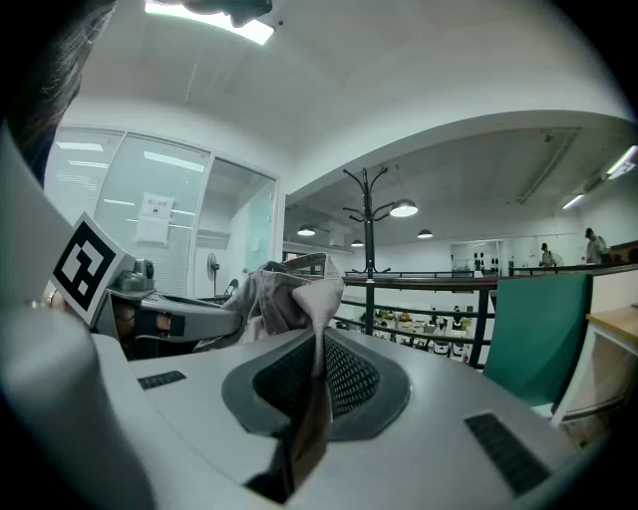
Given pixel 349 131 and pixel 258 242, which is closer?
pixel 349 131

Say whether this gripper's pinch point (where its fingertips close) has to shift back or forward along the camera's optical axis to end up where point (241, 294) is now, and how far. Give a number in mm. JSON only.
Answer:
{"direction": "forward", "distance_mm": 33}

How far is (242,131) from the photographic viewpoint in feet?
5.188

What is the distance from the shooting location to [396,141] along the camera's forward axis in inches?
41.15

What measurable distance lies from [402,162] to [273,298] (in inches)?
139.34

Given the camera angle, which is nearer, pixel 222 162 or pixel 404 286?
pixel 404 286

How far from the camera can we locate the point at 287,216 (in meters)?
5.014

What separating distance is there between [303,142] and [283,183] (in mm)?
725

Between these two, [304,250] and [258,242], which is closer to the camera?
[258,242]

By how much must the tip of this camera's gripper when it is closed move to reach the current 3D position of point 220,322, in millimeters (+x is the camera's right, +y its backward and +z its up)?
(-83, -9, -9)

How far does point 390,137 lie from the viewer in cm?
106.5

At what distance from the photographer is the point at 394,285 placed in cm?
107.1

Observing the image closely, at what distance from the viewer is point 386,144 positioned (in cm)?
110.0

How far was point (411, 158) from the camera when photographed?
2405 millimetres

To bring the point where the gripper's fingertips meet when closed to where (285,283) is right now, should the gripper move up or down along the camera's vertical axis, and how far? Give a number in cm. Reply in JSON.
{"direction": "up", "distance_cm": 2.8}

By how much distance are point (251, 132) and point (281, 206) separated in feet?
3.850

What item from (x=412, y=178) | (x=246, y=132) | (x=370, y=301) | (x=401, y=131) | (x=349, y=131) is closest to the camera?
(x=370, y=301)

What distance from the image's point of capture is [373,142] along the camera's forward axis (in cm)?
118.4

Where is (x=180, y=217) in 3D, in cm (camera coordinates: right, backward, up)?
(-148.6, -125.6, 39.6)

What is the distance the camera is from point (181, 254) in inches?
50.56

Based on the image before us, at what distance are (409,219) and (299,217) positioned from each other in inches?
155.69

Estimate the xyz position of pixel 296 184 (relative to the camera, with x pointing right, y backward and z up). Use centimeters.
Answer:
(-31.9, -198.9, 98.0)

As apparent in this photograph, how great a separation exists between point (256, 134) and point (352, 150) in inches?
56.53

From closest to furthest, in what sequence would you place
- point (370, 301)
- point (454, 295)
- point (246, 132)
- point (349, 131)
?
point (370, 301), point (349, 131), point (246, 132), point (454, 295)

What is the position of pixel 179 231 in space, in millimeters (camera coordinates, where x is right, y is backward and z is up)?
(-1497, -1267, 246)

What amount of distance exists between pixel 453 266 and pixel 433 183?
3522mm

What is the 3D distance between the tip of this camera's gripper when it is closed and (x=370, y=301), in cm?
84.1
